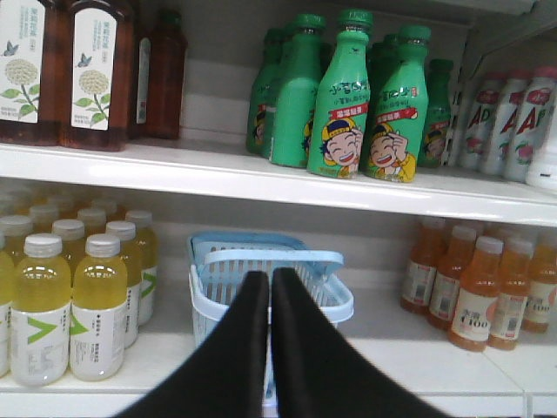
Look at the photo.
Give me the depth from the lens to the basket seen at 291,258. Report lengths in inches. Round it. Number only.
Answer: 20
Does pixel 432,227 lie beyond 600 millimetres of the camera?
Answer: yes
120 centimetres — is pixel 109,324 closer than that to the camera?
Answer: yes
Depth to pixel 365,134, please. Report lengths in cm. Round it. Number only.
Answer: 61
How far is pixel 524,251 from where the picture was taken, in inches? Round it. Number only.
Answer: 29
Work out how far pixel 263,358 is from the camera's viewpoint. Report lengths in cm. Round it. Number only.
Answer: 8
